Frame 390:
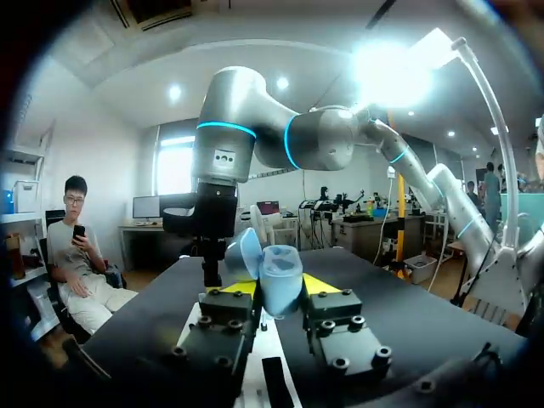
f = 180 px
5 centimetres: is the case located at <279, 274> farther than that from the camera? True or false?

True

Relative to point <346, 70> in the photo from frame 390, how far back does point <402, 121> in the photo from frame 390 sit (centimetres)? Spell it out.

Ninety-five centimetres

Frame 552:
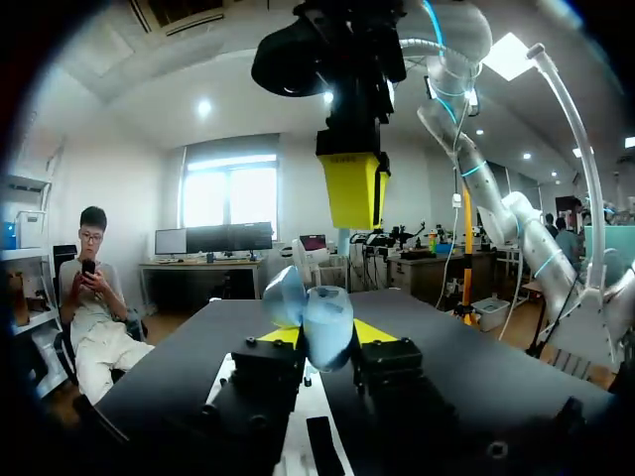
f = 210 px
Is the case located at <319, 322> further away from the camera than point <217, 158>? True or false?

False

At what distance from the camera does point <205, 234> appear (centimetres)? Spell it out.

Two hundred twenty-five centimetres

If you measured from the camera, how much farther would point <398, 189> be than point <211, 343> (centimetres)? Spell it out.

Two hundred forty-nine centimetres

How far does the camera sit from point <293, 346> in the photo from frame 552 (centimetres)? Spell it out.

Eight centimetres

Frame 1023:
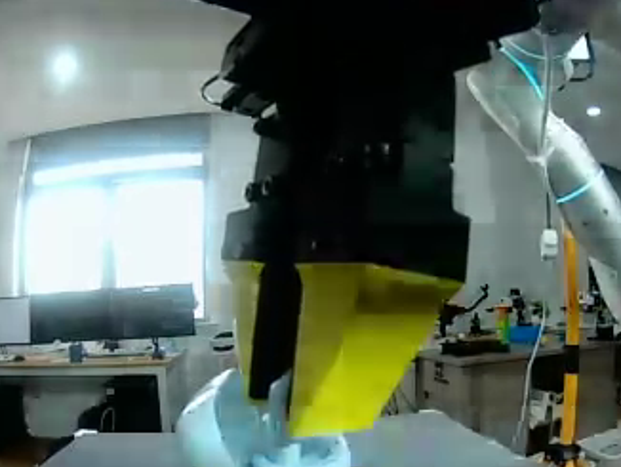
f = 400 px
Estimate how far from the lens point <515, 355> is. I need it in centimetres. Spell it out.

One hundred forty-seven centimetres

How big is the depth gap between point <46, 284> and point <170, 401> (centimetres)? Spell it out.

Sixty-one centimetres

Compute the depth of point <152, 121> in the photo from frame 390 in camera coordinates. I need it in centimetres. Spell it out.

Two hundred twenty-eight centimetres

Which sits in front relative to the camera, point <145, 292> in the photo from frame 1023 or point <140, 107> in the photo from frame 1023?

Point <145, 292> in the photo from frame 1023

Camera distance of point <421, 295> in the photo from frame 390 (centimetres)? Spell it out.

Twenty-six centimetres

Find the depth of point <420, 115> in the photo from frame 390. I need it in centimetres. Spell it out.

Two hundred twenty-three centimetres

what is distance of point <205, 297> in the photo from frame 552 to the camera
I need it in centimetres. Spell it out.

Two hundred forty-five centimetres

